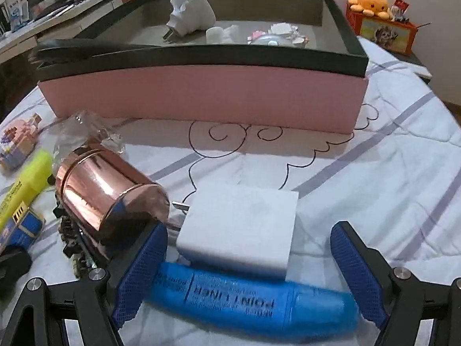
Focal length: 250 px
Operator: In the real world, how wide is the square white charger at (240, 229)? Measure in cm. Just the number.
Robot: 4.6
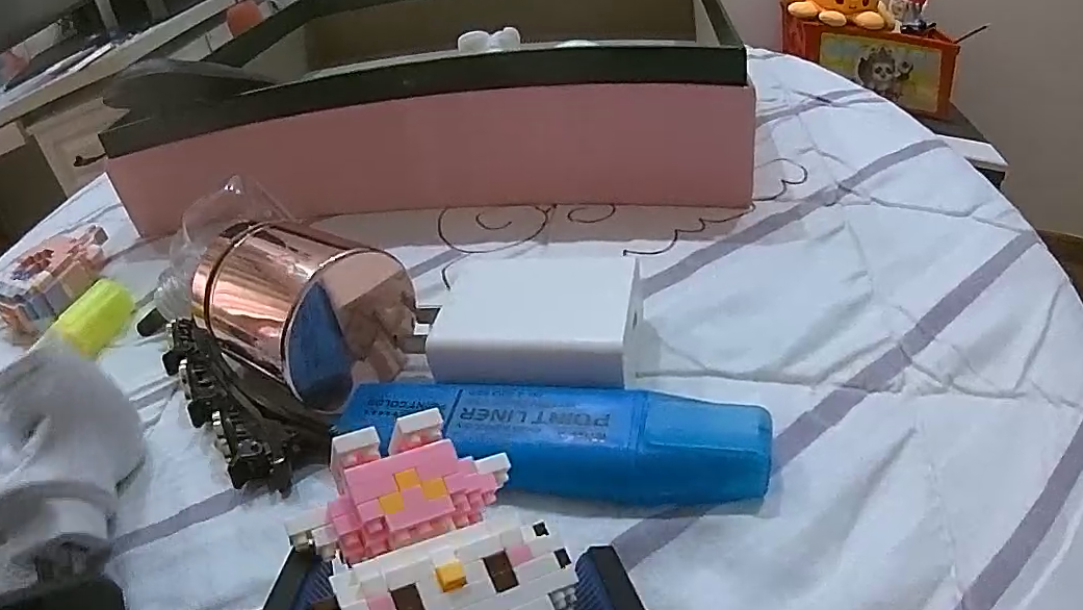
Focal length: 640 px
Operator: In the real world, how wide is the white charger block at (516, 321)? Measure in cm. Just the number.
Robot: 4.9
